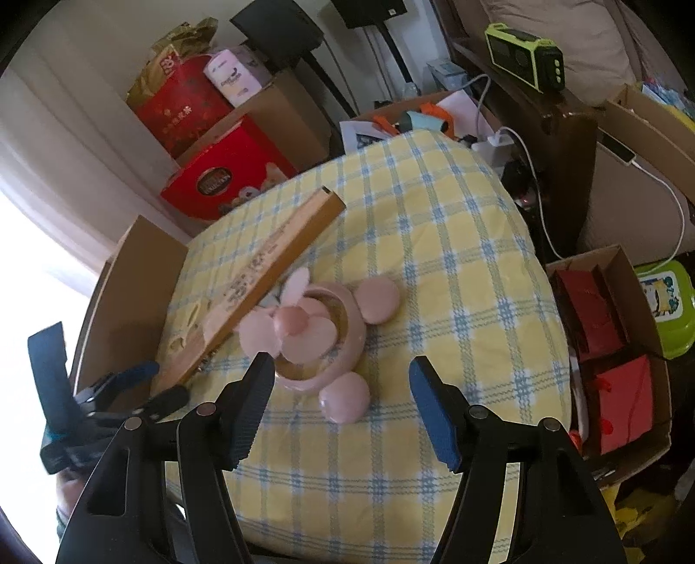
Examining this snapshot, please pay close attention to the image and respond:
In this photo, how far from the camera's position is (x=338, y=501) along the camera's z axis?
0.128m

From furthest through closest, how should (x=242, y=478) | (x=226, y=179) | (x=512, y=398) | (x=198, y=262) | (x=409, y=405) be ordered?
(x=226, y=179)
(x=198, y=262)
(x=242, y=478)
(x=409, y=405)
(x=512, y=398)

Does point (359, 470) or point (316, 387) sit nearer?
point (359, 470)

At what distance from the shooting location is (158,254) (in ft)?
1.143

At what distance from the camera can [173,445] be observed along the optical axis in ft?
0.196

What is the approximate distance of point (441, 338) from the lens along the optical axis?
0.153 meters

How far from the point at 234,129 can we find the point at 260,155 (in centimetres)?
9.3

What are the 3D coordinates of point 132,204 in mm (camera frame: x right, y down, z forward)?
(-490, -195, 467)

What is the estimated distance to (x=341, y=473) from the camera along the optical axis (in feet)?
0.454

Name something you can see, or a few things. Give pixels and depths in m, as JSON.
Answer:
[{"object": "pink mini fan", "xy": [319, 332], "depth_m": 0.157}, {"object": "checked tablecloth", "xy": [455, 243], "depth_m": 0.178}]

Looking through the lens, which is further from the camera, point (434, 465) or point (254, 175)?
point (254, 175)

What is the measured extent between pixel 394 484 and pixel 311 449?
6.1 cm

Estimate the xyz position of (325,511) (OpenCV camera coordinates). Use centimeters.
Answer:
(-1.0, 14.4, 12.7)

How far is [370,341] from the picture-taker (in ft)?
0.575

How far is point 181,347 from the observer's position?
0.283 m

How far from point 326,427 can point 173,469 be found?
0.205 meters

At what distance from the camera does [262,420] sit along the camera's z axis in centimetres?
18.3

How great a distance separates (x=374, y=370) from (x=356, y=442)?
4.8 cm
